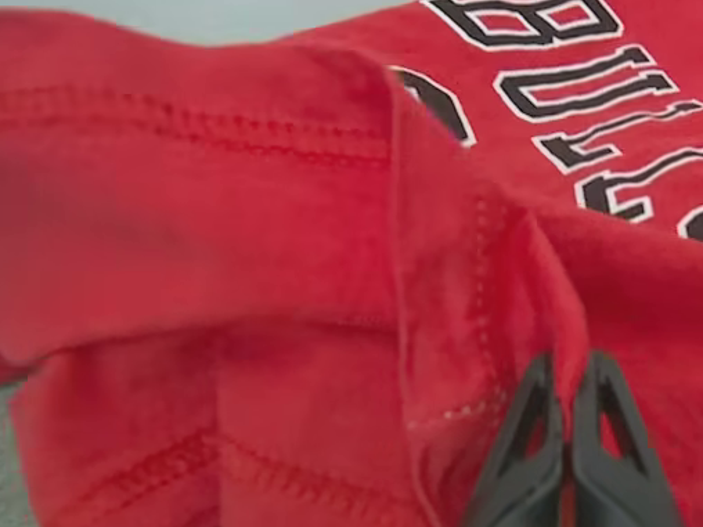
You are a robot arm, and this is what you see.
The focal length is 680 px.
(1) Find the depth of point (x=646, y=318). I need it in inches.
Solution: 5.1 inches
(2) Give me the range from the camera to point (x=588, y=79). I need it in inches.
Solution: 9.0 inches
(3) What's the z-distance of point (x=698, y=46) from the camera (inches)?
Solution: 9.4 inches
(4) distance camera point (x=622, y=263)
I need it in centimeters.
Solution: 12.8 centimeters
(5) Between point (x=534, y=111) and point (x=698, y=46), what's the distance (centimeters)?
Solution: 7.7 centimeters
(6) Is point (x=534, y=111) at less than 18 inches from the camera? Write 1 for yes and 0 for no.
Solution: 1
